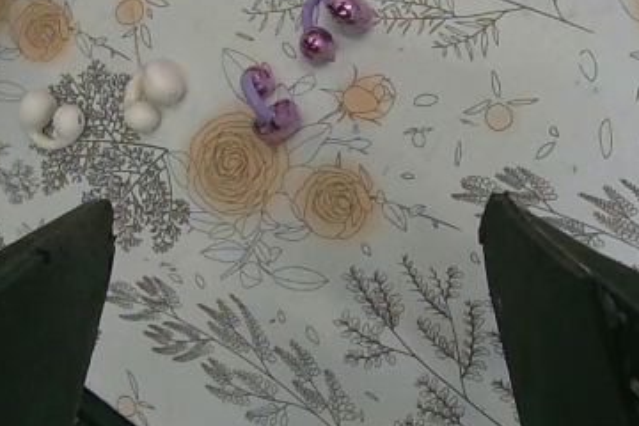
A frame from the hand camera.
How far must I push the gripper forward so the fingertips line up with the earbud near (x=41, y=110) (cm)? Round it. 10 centimetres
Should the end effector go left or right so it's aligned with the earbud near (x=41, y=110)? left
